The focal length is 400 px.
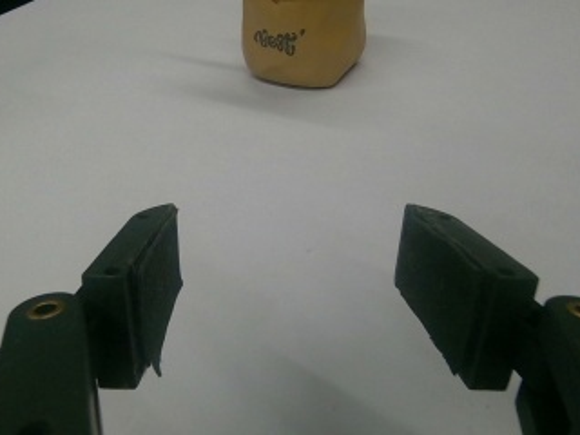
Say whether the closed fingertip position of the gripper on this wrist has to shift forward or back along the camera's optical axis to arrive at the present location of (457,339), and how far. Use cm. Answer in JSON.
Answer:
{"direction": "back", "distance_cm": 3.4}

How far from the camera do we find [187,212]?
194 millimetres

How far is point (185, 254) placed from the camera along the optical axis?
0.574 ft

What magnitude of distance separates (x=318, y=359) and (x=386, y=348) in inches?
0.94

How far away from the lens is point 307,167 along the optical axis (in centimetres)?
21.0

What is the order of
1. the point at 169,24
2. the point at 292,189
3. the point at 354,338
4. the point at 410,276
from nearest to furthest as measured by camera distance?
the point at 410,276 → the point at 354,338 → the point at 292,189 → the point at 169,24

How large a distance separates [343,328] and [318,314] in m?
0.011

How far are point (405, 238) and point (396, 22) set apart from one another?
11.55 inches

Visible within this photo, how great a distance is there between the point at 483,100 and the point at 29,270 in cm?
26.1

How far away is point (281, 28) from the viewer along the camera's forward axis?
0.782 feet

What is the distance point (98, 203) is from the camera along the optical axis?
0.671ft

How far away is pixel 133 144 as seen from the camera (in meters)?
0.242

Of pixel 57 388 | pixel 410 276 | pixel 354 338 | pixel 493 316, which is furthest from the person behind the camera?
pixel 354 338

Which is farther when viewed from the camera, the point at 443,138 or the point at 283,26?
the point at 283,26

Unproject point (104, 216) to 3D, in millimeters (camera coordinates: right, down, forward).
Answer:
(-97, 0, 197)

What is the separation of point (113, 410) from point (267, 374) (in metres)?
0.054

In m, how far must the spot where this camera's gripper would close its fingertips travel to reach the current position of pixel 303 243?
0.062

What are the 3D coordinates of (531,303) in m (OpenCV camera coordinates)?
(0.042, 0.015, 0.072)

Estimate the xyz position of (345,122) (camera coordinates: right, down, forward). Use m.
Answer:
(0.032, -0.056, 0.236)

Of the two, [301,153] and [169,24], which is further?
[169,24]

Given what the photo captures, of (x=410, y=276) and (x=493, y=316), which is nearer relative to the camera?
(x=493, y=316)

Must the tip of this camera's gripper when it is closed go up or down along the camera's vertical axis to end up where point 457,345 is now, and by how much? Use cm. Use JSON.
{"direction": "down", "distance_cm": 1.8}

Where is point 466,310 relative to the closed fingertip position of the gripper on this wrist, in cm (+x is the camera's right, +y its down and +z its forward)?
(3.4, 1.1, -3.7)

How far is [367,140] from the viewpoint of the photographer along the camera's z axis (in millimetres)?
222

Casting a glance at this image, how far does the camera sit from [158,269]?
81mm

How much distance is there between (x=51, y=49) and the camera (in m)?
0.377

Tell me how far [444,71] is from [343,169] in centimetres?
12.0
